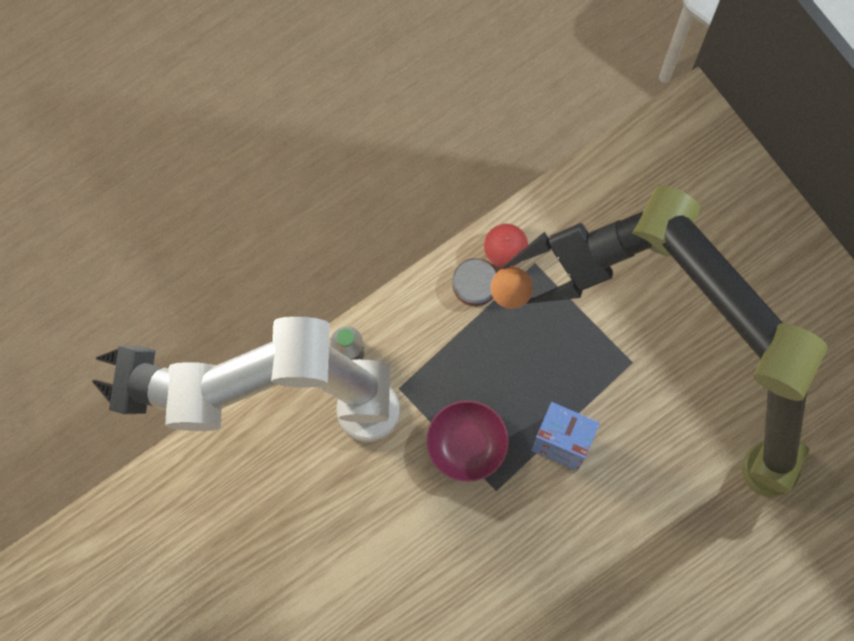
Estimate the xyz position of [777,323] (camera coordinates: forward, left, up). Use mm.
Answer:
(2498, -498, -4)

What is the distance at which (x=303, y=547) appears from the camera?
3.123 metres

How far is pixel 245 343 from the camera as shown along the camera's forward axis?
13.318ft

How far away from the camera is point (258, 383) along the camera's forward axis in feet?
8.801

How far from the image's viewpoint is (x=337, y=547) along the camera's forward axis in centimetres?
312.2

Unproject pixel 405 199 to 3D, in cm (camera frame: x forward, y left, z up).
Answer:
(413.6, 5.1, 28.4)

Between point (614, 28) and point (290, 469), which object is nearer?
point (290, 469)

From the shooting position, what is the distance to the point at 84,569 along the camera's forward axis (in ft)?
10.219

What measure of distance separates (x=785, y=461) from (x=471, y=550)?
578 millimetres

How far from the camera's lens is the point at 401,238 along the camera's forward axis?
13.501 ft

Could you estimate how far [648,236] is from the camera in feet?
8.796

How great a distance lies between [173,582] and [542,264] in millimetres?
880

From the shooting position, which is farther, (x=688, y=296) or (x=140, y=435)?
(x=140, y=435)

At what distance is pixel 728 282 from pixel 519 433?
0.711 meters

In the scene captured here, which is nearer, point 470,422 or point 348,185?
point 470,422

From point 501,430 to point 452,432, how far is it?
90 mm

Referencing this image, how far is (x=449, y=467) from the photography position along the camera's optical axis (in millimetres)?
3138
